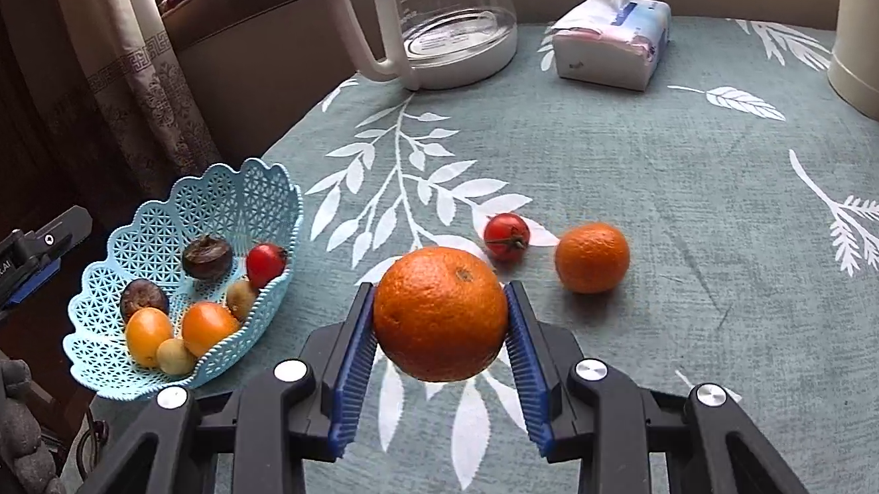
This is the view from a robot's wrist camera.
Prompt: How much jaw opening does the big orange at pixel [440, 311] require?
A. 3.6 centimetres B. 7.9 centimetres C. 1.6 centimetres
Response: A.

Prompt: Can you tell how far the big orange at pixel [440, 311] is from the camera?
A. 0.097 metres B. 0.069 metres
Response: A.

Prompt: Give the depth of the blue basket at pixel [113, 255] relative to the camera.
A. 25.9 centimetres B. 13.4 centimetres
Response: A.

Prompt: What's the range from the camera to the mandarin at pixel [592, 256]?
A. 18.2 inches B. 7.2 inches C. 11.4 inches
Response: B.

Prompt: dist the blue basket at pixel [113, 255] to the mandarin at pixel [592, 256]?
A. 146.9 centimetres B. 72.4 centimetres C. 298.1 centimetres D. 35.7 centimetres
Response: D.

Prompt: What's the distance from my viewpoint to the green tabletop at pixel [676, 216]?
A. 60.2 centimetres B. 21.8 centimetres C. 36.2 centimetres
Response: B.

